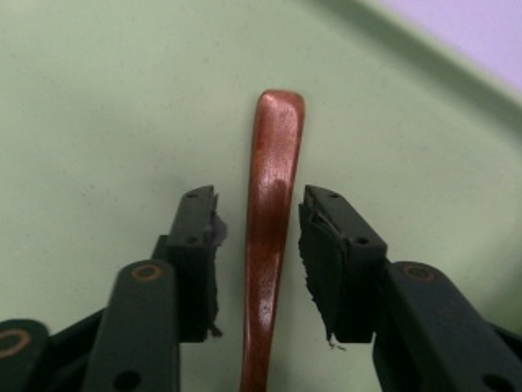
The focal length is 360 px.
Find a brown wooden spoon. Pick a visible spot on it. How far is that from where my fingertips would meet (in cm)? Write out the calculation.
Where the fingertips would meet: at (257, 216), depth ≈ 11.2 cm
Brown wooden spoon: at (271, 221), depth ≈ 12.2 cm
Ahead = object depth − fingertip depth = 12.2 − 11.2 = 1.0 cm
Right of the fingertips ≈ 0.6 cm
Down from the fingertips ≈ 0.2 cm
Straight-line distance = √(ahead² + right² + down²) = √(1.0² + 0.6² + 0.2²) = 1.2 cm
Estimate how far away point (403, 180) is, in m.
0.119
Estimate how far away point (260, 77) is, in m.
0.123
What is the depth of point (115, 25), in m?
0.128
